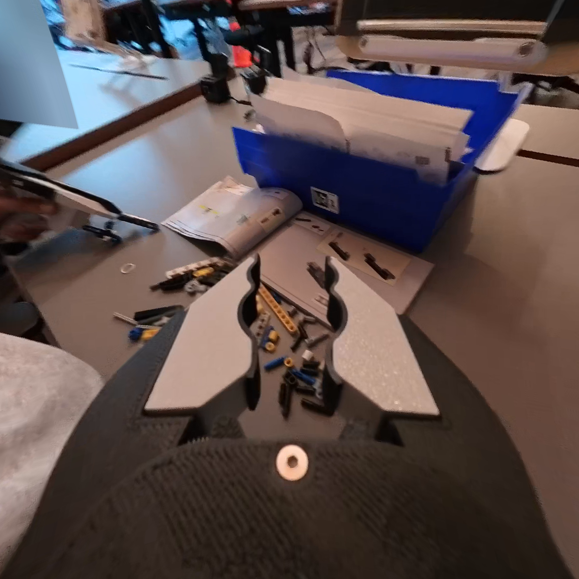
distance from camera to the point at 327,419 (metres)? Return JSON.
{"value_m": 0.215}

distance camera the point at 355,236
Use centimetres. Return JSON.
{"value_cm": 32.3}

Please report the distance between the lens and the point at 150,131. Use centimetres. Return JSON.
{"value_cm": 64.6}

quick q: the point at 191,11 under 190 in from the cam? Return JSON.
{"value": true}

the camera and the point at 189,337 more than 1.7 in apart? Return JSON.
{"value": true}

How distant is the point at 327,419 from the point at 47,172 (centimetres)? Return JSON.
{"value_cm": 77.5}

